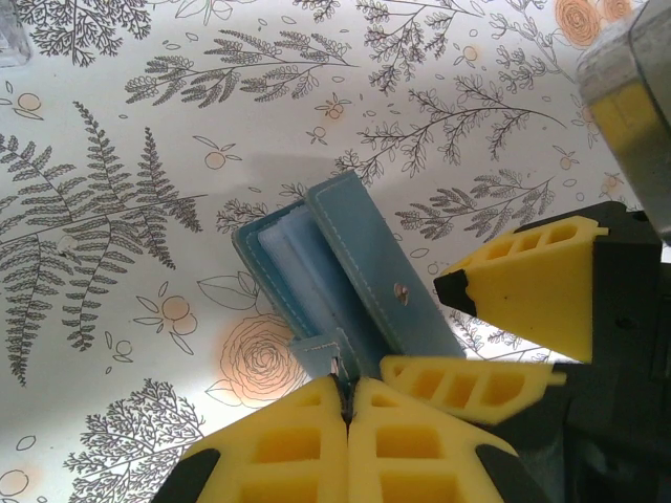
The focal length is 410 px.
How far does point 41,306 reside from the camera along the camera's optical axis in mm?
155

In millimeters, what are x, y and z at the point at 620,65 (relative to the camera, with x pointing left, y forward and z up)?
(-42, 61, 28)

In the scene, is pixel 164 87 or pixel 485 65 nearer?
pixel 164 87

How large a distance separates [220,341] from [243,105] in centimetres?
10.7

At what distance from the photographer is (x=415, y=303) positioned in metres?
0.163

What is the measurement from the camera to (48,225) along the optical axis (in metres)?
0.158

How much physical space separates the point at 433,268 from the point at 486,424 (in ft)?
0.415

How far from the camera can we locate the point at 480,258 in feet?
0.526

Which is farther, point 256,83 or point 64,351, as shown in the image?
point 256,83

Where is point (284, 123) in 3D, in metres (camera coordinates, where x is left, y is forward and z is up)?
(0.026, 0.194, 0.061)

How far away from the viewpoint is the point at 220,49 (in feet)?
0.616

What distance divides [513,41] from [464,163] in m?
0.090

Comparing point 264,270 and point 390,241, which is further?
point 390,241

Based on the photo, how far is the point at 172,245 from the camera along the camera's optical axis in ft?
0.566

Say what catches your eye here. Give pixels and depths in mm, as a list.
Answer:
- card holder (336, 262): 143 mm

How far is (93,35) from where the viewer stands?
6.71 inches

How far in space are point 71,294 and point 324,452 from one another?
0.466 feet

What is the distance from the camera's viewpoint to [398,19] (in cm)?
22.2
